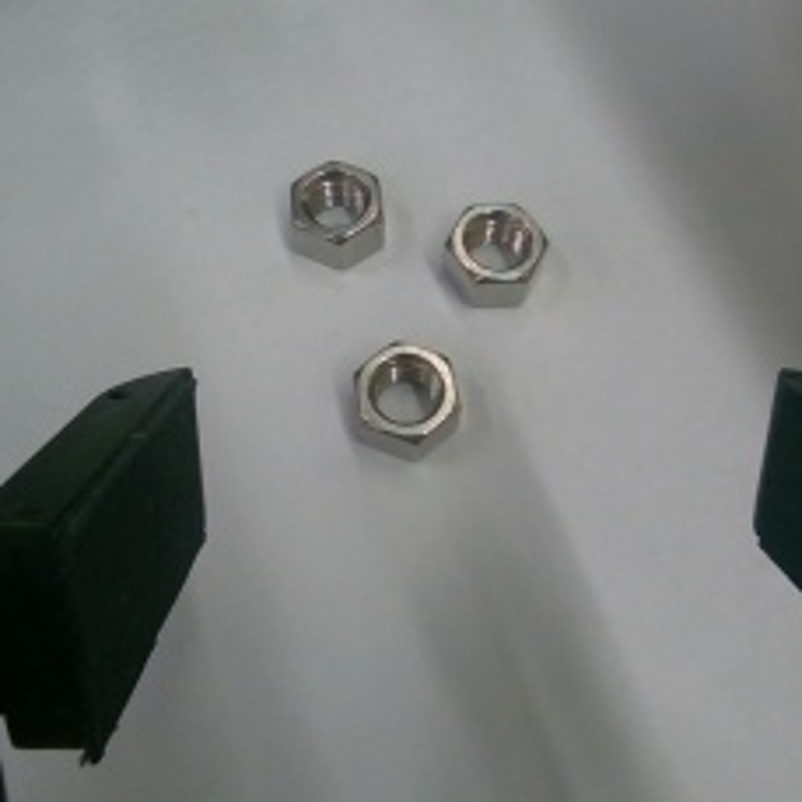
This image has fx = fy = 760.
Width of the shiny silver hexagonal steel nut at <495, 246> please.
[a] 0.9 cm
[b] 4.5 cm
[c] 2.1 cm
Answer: c
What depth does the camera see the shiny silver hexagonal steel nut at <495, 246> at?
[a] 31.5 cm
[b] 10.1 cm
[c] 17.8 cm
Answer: c
